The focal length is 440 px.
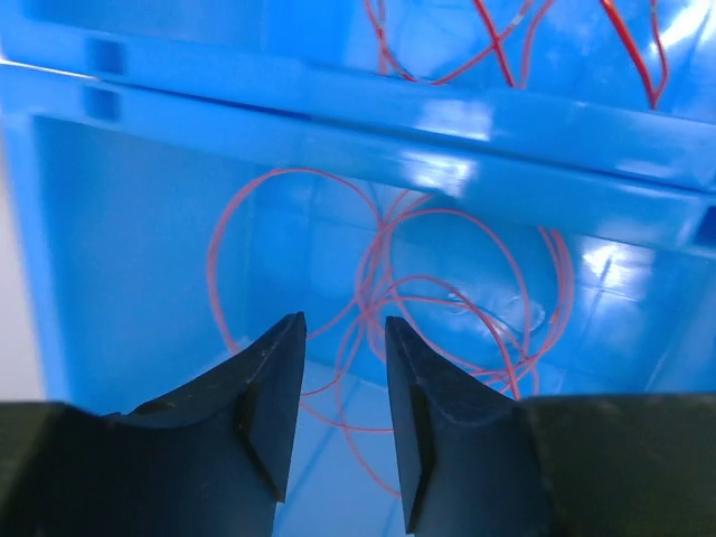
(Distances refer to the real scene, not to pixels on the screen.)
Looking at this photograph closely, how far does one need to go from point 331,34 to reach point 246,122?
0.374ft

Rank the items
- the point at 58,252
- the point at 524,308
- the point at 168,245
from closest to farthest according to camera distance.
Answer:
1. the point at 58,252
2. the point at 168,245
3. the point at 524,308

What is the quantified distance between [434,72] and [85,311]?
158 mm

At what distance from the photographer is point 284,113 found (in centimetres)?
9.3

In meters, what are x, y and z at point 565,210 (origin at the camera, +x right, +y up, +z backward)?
(0.037, 0.012, -0.080)

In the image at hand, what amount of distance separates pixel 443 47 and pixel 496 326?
0.122 meters

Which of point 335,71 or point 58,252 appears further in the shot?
point 58,252

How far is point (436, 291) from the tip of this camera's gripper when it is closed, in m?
0.073

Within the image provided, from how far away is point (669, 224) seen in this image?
0.075 meters

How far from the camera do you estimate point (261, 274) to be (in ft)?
0.771

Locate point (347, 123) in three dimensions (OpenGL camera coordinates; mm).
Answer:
(-3, 30, -88)

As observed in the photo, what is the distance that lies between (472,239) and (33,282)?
0.539ft

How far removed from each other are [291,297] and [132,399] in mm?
157

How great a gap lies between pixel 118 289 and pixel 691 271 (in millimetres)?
219

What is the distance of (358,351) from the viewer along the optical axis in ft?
0.762

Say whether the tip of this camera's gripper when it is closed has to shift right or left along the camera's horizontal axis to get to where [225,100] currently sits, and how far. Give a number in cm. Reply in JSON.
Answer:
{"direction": "left", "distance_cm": 2.4}

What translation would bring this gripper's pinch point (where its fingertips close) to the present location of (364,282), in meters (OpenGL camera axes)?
(0.007, 0.012, -0.069)

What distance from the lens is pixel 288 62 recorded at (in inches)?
3.49

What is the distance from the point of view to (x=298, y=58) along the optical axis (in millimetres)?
89

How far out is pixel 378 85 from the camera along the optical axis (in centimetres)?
8.4

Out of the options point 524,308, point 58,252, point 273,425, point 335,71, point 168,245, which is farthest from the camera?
point 524,308

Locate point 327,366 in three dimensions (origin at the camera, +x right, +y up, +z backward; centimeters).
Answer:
(-1.8, -5.0, -23.8)

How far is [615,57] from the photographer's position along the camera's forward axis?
0.156 m

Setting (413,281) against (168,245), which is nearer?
(168,245)

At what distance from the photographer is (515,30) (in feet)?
0.536

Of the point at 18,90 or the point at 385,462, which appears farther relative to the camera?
the point at 385,462

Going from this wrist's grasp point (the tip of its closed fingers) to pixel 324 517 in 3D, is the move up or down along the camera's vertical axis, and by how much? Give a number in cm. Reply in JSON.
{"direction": "down", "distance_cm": 7.6}
